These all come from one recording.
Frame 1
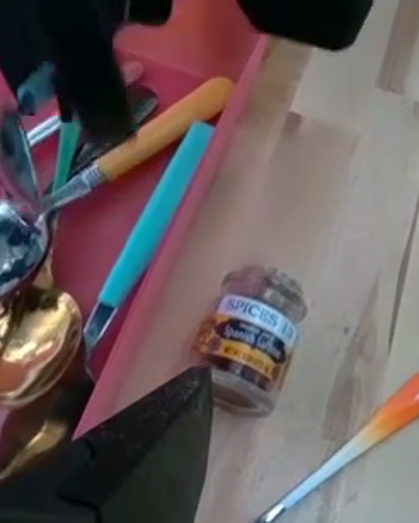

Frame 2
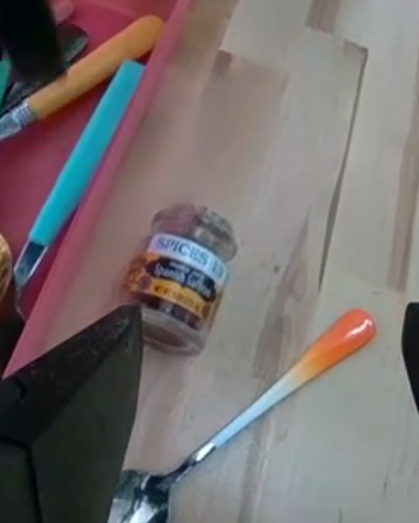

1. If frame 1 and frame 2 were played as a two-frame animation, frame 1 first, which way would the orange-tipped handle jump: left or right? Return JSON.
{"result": "left"}
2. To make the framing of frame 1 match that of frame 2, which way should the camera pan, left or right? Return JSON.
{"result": "right"}
